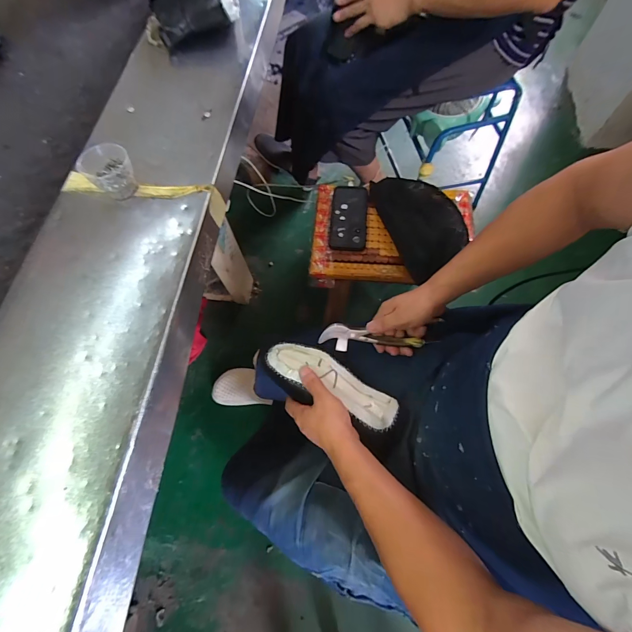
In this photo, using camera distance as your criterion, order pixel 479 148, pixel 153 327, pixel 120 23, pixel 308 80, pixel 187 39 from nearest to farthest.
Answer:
1. pixel 153 327
2. pixel 187 39
3. pixel 120 23
4. pixel 308 80
5. pixel 479 148

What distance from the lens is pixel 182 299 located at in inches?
16.72

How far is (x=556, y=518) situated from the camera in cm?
24.0

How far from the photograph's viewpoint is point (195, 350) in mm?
1099

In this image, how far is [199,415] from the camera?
104.8 centimetres

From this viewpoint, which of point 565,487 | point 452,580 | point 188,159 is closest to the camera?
point 565,487

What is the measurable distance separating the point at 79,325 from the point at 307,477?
1.281 feet

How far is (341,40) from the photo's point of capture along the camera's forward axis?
819 millimetres

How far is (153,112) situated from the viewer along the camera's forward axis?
1.744ft

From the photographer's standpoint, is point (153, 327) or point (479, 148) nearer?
point (153, 327)

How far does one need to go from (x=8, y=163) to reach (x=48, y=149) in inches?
2.62

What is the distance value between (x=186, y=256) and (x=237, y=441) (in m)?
0.764

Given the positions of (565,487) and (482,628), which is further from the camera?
(482,628)

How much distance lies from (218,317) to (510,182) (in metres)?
1.277

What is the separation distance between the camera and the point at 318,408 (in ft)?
1.512

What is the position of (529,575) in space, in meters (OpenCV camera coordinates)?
(0.201, 0.244, 0.312)

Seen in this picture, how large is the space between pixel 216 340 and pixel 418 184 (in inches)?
31.12

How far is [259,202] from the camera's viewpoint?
1015 mm

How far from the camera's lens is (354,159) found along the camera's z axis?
3.389 ft

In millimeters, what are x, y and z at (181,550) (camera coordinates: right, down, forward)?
(-371, 644, 911)

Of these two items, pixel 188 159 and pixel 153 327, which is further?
pixel 188 159

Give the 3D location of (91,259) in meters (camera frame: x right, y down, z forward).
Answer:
(-0.295, -0.075, 0.435)

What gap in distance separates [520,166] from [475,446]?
1.502 meters
